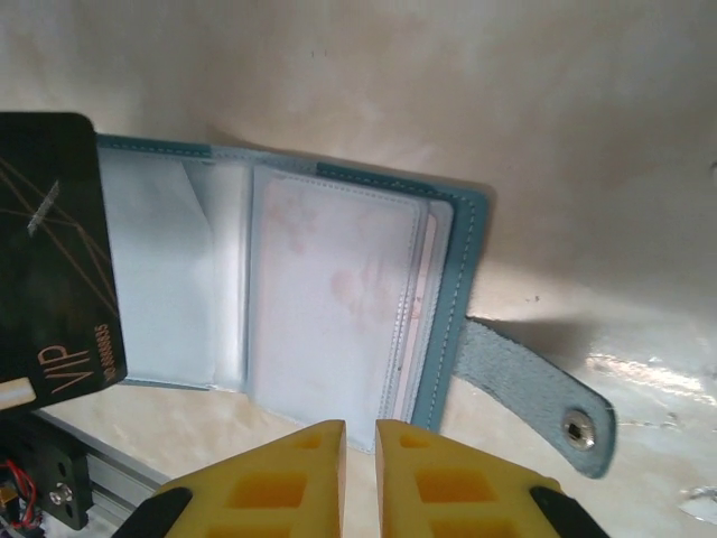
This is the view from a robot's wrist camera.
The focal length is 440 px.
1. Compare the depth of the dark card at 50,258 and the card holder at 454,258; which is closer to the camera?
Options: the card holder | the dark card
the dark card
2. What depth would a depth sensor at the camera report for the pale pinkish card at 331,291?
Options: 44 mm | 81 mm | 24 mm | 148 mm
148 mm
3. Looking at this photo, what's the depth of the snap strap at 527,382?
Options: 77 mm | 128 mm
128 mm
